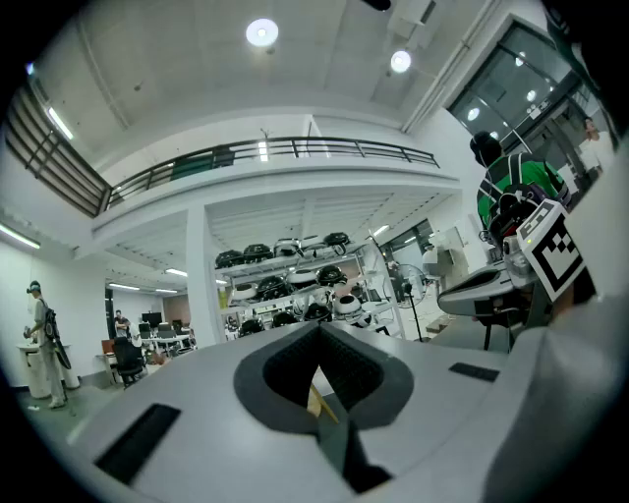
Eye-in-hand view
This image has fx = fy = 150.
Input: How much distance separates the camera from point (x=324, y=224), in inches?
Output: 139.9 in
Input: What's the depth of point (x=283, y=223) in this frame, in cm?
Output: 301.7 cm
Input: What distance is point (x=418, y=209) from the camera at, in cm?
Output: 418.6 cm
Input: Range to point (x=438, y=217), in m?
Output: 3.555 m
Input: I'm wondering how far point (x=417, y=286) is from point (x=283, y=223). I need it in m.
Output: 4.827 m
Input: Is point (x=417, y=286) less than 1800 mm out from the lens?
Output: No
